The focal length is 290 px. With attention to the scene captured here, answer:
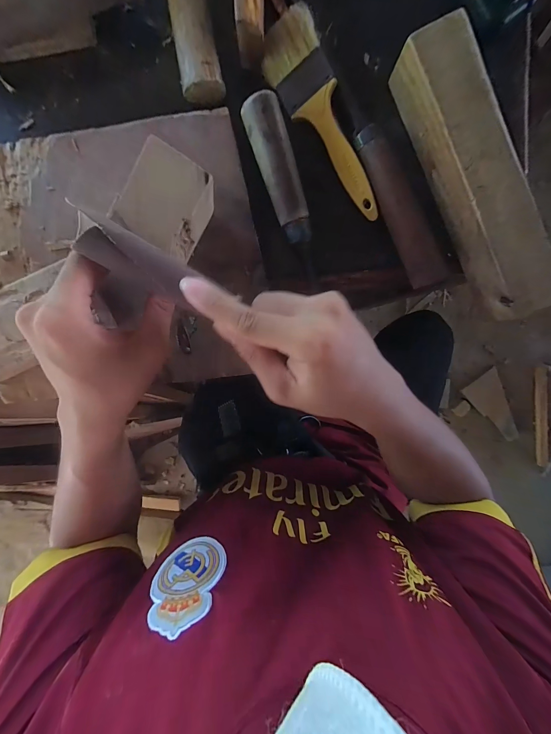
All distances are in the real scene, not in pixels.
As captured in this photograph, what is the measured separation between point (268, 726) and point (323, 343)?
197 millimetres

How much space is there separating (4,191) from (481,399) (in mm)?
1351

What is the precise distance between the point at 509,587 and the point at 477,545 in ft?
0.10

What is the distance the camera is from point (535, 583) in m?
0.23

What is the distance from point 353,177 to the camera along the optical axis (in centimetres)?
26.9

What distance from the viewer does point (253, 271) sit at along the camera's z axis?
0.884 ft

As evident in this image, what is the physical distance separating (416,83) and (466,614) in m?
0.41

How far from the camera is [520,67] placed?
0.908ft

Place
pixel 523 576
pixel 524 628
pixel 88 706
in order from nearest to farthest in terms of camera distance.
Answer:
pixel 88 706 → pixel 524 628 → pixel 523 576

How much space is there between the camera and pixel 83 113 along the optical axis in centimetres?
27.0

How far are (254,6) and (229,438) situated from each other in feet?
1.40

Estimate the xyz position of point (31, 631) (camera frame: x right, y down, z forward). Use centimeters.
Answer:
(-18.6, 20.2, 22.4)

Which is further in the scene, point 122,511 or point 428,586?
point 122,511

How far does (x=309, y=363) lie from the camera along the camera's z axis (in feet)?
0.56

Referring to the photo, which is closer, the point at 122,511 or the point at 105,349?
the point at 105,349

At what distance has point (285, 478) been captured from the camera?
0.35 meters

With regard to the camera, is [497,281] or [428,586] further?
[497,281]

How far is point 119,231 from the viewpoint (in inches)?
6.59

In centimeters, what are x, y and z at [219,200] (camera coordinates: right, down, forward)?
(-4.9, -14.6, 26.0)

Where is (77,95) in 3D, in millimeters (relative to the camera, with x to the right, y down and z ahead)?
(-180, -246, 267)

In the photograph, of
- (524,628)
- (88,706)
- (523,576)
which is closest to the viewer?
(88,706)

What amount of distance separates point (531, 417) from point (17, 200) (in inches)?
57.43

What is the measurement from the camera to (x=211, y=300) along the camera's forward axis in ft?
0.57
